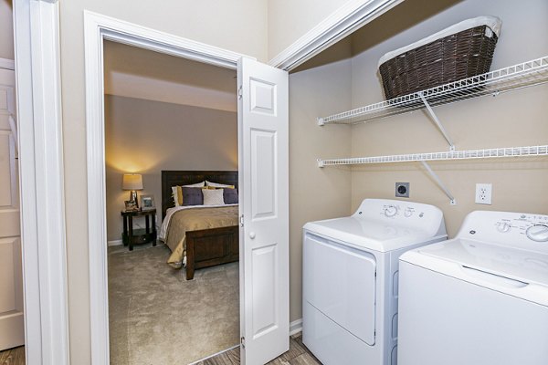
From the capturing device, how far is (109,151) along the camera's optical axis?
4.26 m

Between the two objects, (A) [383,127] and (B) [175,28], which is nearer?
(B) [175,28]

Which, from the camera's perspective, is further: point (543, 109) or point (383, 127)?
point (383, 127)

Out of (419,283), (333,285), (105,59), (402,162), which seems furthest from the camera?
(105,59)

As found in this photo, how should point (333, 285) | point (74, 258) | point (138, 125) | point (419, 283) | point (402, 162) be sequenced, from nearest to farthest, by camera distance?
point (419, 283), point (74, 258), point (333, 285), point (402, 162), point (138, 125)

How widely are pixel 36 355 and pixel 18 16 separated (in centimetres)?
154

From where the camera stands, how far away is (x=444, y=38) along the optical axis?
1.20 meters

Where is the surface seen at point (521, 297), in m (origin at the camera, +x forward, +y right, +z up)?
(0.77, 0.76, -0.35)

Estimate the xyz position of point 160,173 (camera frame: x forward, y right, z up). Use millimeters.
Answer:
(4742, -2154, 164)

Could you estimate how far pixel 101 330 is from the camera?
128 cm

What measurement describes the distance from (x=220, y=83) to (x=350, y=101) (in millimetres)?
2019

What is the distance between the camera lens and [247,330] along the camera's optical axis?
1.54 meters

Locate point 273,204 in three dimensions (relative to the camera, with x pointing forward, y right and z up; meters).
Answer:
(1.66, 0.00, -0.15)

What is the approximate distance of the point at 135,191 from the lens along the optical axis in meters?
4.46

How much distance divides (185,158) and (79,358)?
13.4 feet

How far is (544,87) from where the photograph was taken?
1.17 meters

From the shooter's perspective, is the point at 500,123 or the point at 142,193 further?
the point at 142,193

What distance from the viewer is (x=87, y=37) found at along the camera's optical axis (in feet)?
3.97

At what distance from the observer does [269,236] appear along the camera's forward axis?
5.38 feet

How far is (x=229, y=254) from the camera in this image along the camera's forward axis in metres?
3.32

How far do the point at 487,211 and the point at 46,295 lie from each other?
7.22 feet

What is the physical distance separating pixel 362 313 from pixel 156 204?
4321 mm

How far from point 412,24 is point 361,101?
603 mm
